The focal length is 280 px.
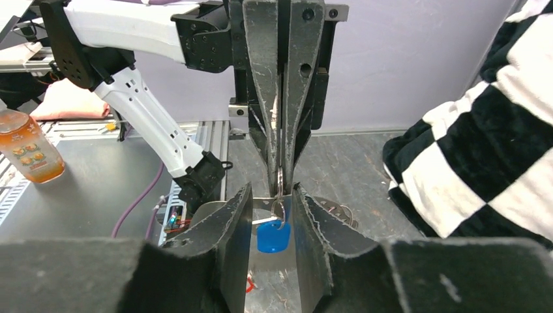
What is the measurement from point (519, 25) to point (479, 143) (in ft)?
0.817

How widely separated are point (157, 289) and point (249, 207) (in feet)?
0.280

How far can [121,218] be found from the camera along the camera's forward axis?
60.0 cm

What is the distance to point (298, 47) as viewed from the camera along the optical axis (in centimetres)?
17.6

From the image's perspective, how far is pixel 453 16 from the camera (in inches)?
26.88

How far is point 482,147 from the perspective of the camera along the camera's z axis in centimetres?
48.3

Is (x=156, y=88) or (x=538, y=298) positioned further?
(x=156, y=88)

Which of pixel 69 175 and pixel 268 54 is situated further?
pixel 69 175

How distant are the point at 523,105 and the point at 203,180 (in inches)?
21.51

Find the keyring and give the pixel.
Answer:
(279, 176)

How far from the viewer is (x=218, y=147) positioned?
2.510 feet

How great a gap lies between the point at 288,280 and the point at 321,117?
38.8 cm

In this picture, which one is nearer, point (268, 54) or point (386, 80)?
point (268, 54)

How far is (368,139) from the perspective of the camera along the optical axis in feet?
2.623

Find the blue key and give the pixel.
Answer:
(272, 237)

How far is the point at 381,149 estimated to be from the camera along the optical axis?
2.537 feet

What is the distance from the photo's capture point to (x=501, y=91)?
0.485 metres

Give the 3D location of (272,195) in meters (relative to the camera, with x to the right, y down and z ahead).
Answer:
(-0.001, 0.023, 0.174)

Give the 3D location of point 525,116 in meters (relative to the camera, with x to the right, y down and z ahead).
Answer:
(0.393, -0.065, 0.439)
